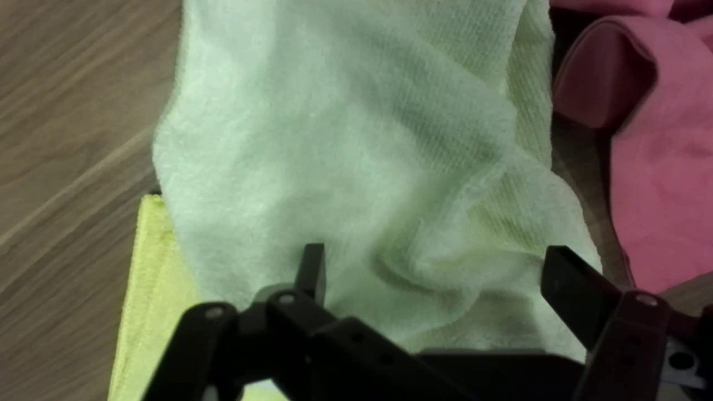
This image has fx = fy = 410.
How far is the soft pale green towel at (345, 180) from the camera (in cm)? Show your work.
True span ≈ 17.7 cm
Edges: (159, 180), (563, 180)
Apparent span = 563 − 159 = 404 px
Distance = focal length × true span / apparent span = 410 × 17.7 / 404 = 18.0 cm
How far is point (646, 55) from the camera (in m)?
0.15
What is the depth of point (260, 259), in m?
0.17
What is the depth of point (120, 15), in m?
0.20
